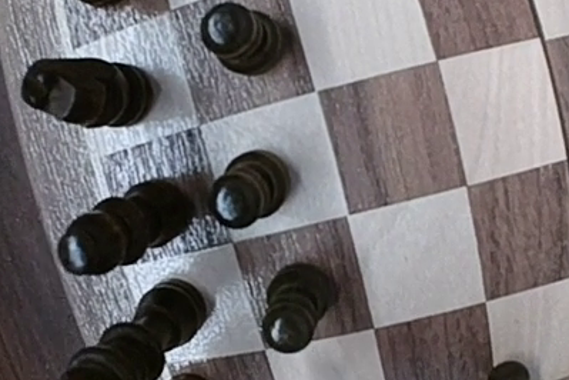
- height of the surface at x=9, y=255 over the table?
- It's 0.0 cm up.
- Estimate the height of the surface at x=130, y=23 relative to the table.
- Its height is 2.6 cm.
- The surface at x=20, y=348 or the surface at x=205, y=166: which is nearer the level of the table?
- It's the surface at x=20, y=348.
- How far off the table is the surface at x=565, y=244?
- Its height is 2.7 cm.
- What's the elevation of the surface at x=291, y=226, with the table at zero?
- Its height is 2.6 cm.
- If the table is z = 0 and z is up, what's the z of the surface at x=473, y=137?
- It's 2.7 cm up.
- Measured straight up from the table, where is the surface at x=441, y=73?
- It's 2.7 cm up.
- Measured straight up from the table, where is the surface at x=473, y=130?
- Its height is 2.7 cm.
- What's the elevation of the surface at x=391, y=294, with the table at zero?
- Its height is 2.6 cm.
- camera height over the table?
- The camera is at 14.2 cm.
